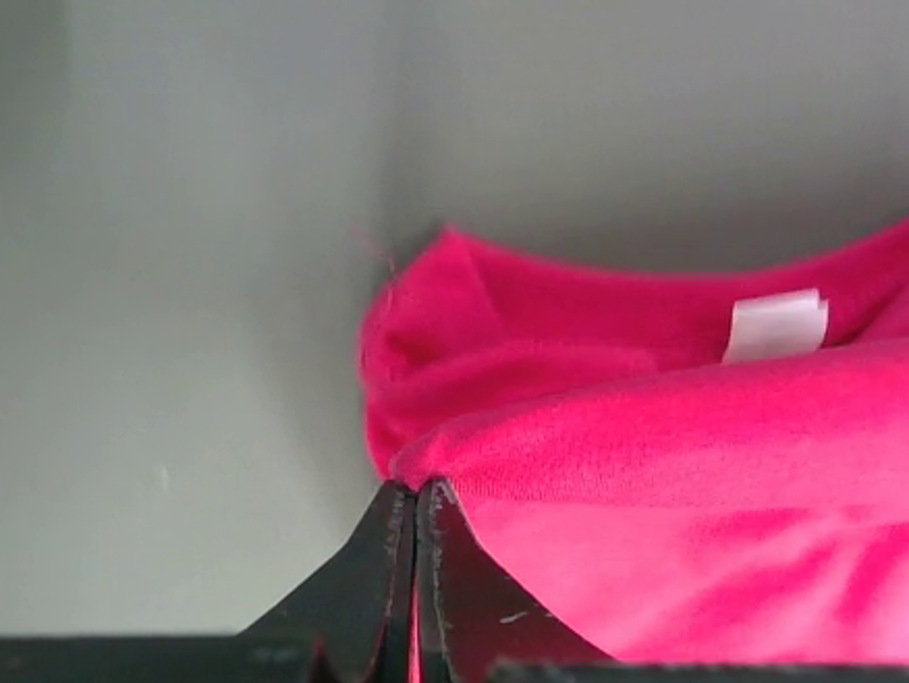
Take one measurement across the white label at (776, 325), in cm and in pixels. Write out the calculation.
Actual size ≈ 2.5 cm
Edges: (731, 332), (826, 319)
Size in pixels = √((826 − 731)² + (332 − 319)²) = 96 px
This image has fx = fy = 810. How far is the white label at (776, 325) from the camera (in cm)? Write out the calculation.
Distance from the camera = focal length × actual size / size in pixels = 810 × 2.5 / 96 = 21.1 cm
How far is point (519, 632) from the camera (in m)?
0.083
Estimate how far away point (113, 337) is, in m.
0.181
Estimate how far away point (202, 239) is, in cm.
17.9
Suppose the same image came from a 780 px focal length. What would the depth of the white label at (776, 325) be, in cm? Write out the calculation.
Distance from the camera = focal length × actual size / size in pixels = 780 × 2.5 / 96 = 20.3 cm
